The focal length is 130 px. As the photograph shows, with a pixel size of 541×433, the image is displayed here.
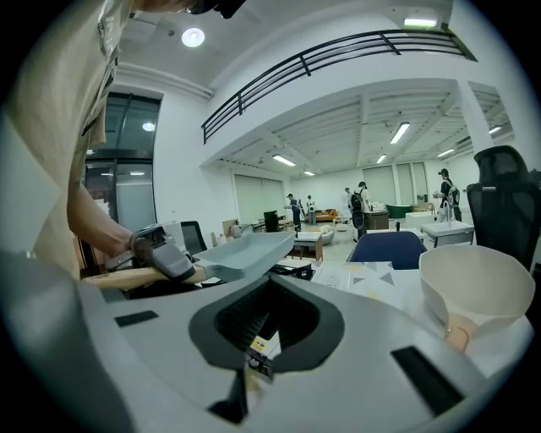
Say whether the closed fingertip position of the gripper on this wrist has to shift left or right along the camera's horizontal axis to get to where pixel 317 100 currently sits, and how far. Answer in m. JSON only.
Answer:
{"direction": "right", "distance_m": 0.628}

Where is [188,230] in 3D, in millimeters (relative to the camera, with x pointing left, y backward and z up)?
(702, -984, -146)

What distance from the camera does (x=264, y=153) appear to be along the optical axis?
3.60 m

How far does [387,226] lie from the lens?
2606 millimetres

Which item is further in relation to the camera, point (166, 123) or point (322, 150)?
point (322, 150)

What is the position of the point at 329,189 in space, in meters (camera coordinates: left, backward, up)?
(-2.582, -5.273, 1.039)

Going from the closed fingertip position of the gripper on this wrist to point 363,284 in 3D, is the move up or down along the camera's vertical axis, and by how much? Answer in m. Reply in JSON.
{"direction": "down", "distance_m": 0.157}

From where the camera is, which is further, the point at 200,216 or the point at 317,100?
the point at 200,216

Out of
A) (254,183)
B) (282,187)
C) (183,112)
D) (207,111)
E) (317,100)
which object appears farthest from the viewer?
(282,187)

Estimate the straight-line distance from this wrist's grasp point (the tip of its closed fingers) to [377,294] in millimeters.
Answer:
362

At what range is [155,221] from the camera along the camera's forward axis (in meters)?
2.24

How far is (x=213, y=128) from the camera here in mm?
2867

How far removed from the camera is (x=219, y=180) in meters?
3.58

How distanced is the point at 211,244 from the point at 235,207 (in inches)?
53.35

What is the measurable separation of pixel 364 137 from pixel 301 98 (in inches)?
79.36

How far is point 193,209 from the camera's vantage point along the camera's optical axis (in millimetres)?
2946

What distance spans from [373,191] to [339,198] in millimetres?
1582

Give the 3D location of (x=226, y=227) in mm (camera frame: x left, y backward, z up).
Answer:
(1292, -3655, -429)

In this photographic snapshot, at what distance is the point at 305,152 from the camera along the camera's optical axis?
3.71m

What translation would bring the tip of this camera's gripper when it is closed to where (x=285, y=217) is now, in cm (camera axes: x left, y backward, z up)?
(-71.0, -593.6, -15.3)

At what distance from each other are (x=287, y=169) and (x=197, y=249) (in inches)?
205.12

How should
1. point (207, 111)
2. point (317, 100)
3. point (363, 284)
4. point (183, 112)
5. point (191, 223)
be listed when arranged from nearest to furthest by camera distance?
point (363, 284) < point (191, 223) < point (317, 100) < point (183, 112) < point (207, 111)

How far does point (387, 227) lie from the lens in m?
2.62

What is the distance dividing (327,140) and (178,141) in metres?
3.87

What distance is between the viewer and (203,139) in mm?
3111

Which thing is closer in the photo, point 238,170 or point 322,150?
point 322,150

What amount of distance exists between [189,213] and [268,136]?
8.452ft
